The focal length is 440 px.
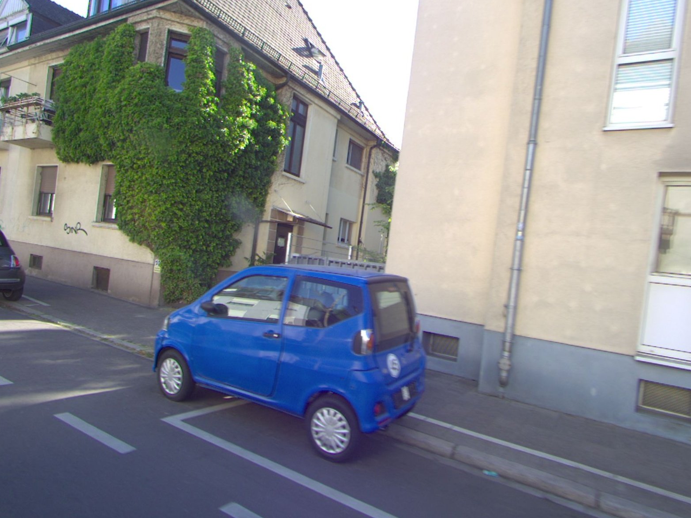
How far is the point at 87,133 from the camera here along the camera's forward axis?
11225mm

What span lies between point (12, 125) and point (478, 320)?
1652 centimetres

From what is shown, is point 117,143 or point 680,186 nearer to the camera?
point 680,186

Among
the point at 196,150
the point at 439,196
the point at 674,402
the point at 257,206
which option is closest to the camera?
the point at 674,402

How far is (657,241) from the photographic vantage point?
5405 millimetres

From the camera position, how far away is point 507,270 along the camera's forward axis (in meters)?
6.10

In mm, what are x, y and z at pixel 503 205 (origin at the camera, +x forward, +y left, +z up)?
(6176, -2243, 724)

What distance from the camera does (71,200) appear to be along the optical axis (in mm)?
12709

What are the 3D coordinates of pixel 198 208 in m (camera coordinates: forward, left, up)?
(11.07, 3.72, 1.23)

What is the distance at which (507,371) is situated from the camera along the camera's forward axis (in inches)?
229

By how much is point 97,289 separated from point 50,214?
3.75 meters

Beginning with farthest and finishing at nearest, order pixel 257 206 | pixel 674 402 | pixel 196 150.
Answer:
pixel 257 206
pixel 196 150
pixel 674 402

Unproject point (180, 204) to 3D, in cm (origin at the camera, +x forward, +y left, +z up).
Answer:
(1063, 401, 126)

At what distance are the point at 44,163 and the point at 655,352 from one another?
52.7 ft

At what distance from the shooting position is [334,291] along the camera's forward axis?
3.71m

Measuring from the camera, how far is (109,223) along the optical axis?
11.9 m

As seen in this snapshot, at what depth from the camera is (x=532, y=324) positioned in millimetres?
5869

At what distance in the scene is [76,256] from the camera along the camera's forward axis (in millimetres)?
12286

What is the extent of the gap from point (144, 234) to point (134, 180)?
1.28 metres

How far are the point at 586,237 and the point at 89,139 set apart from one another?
1141 cm

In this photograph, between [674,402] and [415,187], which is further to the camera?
[415,187]

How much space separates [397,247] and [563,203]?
2.80 meters

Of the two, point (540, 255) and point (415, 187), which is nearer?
point (540, 255)
